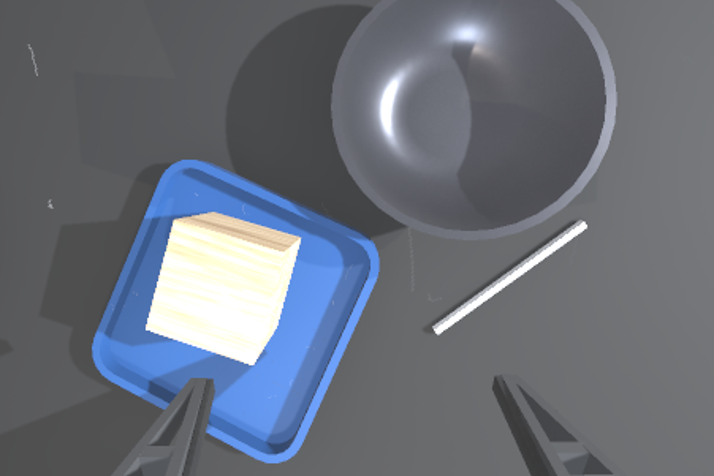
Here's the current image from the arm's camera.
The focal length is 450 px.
If we only count the gripper's forward direction, how far is the driver bit from the fingertips? Roughly is fine. Write numbers in words. Answer: Five centimetres.
How far forward of the tool tip is the tray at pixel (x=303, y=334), along the tool axis? Roughly is fine. Write numbers in words. Answer: Five centimetres.
How far should I advance the hand so its fingertips are level with the bowl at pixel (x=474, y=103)? Roughly is fine. Write numbers in words. Answer: Eight centimetres.
If the end effector should aim straight at pixel (x=668, y=234), what in-plane move is needed? Roughly is fine. Write numbers in words. Answer: Right twelve centimetres and up one centimetre.
